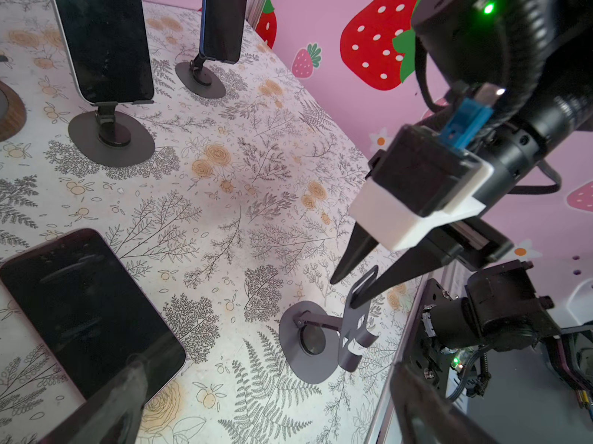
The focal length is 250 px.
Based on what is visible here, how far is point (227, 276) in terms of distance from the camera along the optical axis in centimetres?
27.3

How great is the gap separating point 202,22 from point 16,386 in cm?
42.5

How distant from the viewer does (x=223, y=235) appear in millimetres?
296

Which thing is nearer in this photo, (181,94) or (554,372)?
(181,94)

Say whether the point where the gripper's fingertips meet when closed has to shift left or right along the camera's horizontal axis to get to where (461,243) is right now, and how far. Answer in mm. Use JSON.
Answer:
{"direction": "right", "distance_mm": 120}

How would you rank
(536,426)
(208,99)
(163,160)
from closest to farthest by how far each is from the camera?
(163,160) → (208,99) → (536,426)

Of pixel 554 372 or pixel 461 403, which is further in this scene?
pixel 554 372

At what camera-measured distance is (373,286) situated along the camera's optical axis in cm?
20.1

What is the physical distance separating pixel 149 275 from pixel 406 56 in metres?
0.636

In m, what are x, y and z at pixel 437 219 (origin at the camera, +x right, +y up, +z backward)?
(0.061, 0.001, -0.117)

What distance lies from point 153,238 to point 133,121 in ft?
0.526

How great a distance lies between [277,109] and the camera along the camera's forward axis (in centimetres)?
51.9

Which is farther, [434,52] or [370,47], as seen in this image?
[370,47]

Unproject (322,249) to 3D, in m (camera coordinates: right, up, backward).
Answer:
(0.037, -0.041, -0.385)

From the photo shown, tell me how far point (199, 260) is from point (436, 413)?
0.794ft

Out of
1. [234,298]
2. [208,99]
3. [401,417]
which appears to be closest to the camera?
[401,417]

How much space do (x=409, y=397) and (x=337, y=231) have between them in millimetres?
347

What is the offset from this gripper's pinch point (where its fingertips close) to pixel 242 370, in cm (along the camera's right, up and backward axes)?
(-4.3, -8.1, -14.2)

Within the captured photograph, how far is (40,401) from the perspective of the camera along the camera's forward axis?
148mm

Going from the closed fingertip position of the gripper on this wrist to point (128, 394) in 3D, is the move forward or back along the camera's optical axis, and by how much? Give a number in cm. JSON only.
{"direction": "back", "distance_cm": 1.8}

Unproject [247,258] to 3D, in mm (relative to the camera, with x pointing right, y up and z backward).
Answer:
(-63, -42, -300)

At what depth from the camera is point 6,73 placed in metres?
0.243

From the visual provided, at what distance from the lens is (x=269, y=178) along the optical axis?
0.399m

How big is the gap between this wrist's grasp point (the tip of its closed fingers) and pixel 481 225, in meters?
0.159

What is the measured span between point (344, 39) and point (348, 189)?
0.363 m

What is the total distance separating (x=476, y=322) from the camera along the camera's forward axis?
368mm

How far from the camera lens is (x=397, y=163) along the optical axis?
0.116 m
